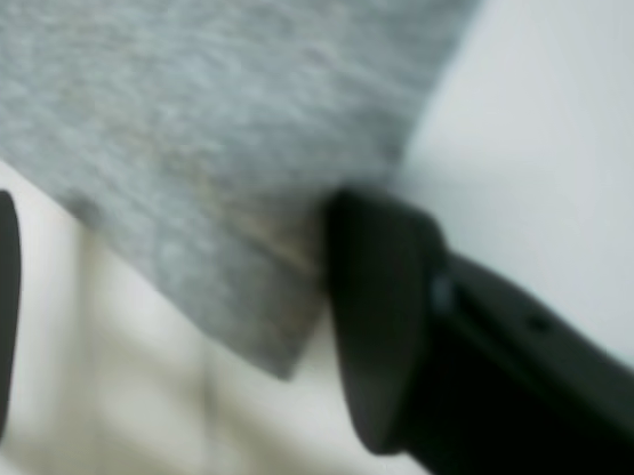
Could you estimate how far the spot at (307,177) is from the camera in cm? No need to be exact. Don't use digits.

Thirteen centimetres

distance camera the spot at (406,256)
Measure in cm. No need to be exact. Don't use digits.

Eight centimetres

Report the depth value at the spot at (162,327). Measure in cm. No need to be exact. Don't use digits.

Fifteen centimetres

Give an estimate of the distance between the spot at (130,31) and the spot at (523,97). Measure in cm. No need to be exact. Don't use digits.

Nine centimetres

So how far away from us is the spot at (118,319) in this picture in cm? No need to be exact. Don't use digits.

Sixteen centimetres

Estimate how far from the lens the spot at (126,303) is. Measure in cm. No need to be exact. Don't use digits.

Sixteen centimetres

